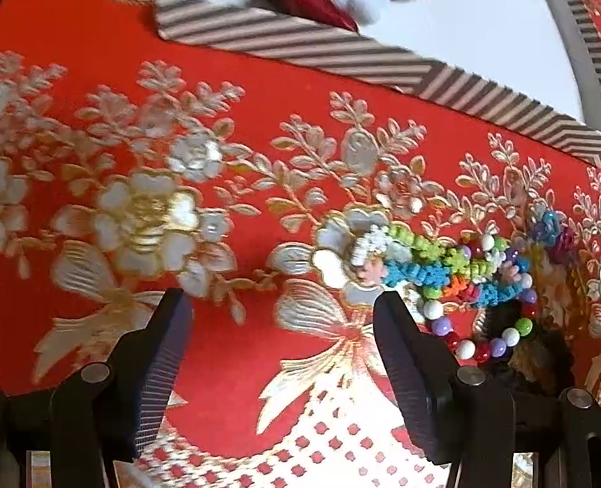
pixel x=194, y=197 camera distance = 17.4 cm.
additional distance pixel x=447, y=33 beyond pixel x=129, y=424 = 16.3 cm.
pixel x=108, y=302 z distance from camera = 15.6 cm.
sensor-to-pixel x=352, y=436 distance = 16.4 cm.
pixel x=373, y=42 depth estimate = 17.0 cm.
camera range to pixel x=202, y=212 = 17.4 cm.
